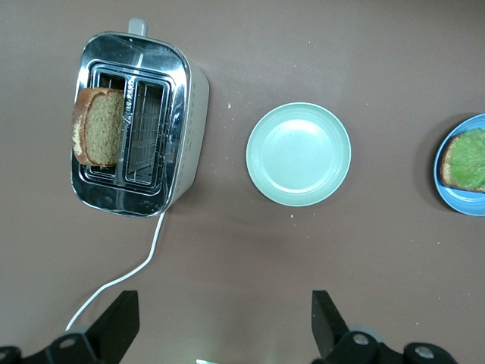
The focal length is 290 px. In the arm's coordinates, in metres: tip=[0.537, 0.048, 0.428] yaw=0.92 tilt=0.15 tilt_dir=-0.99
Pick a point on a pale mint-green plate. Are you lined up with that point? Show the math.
Pale mint-green plate: at (298, 153)
Where the gripper would land: (250, 168)
Gap right in the image ≈ 0.094 m
Gap up in the image ≈ 0.025 m
Image right, in the arm's axes = (cos(yaw), sin(yaw)) = (cos(0.92), sin(0.92)) = (0.606, 0.796)
Image up, in the arm's axes = (-sin(yaw), cos(yaw)) = (-0.796, 0.606)
Move = gap right × image right + gap up × image up = 0.094 × (0.606, 0.796) + 0.025 × (-0.796, 0.606) = (0.037, 0.090) m
New position = tip + move = (0.537, 0.048) + (0.037, 0.090) = (0.574, 0.138) m
Length of the move = √(0.037² + 0.090²) = 0.097 m
Lined up (within 0.02 m)? 0.097 ≥ 0.02, so no
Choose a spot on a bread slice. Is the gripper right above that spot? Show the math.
Bread slice: at (98, 108)
Where the gripper would land: (250, 168)
Gap right in the image ≈ -0.185 m
Gap up in the image ≈ 0.111 m
Image right, in the arm's axes = (cos(yaw), sin(yaw)) = (cos(0.92), sin(0.92)) = (0.606, 0.796)
Image up, in the arm's axes = (-sin(yaw), cos(yaw)) = (-0.796, 0.606)
Move = gap right × image right + gap up × image up = -0.185 × (0.606, 0.796) + 0.111 × (-0.796, 0.606) = (-0.200, -0.080) m
New position = tip + move = (0.537, 0.048) + (-0.200, -0.080) = (0.337, -0.032) m
Length of the move = √((-0.200)² + (-0.080)²) = 0.215 m
Lined up (within 0.02 m)? 0.215 ≥ 0.02, so no
